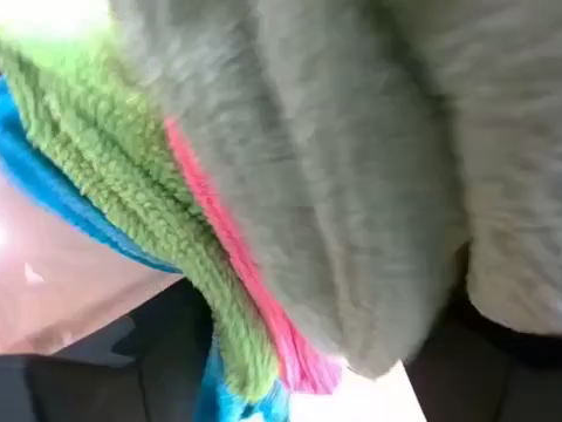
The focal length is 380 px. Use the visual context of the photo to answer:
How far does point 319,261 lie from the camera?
7.5 cm

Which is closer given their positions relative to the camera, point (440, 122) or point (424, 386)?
point (440, 122)

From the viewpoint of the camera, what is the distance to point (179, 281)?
0.09 meters

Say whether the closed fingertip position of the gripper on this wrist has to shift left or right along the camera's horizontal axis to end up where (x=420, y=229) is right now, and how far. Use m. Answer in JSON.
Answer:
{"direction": "right", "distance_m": 0.020}

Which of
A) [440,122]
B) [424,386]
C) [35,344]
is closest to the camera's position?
[440,122]

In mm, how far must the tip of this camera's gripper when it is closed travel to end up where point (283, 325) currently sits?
25

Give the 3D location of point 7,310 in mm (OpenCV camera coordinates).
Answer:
(-105, 38, 139)

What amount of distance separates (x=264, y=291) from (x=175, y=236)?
24 millimetres

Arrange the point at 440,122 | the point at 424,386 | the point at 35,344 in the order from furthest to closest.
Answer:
1. the point at 35,344
2. the point at 424,386
3. the point at 440,122

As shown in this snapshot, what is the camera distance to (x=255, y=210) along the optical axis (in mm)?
74

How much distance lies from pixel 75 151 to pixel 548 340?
0.10 metres

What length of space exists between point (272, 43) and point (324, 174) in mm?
23

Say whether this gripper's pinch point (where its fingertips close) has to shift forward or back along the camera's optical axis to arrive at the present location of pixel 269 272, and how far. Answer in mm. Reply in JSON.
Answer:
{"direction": "back", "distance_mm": 31}

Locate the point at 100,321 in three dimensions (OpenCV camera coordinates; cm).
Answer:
(-7.8, 4.8, 15.8)

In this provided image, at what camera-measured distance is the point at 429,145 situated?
6.3 centimetres

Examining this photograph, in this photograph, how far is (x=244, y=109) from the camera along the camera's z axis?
68 millimetres

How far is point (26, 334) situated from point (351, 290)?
13.5 cm

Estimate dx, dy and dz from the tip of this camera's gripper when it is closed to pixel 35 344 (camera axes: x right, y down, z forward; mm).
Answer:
(-101, 32, 33)

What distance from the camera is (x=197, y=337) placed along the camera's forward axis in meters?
0.08

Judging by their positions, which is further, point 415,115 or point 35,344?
point 35,344

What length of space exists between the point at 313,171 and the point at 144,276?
132 mm

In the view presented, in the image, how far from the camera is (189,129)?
0.235 ft

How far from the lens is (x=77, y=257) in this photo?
0.16 meters

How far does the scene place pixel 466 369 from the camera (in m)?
0.07

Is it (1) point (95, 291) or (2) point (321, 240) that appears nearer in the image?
(2) point (321, 240)

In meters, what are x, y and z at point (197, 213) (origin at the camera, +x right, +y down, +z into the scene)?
(-0.019, 0.001, 0.086)

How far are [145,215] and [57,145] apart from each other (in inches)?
1.13
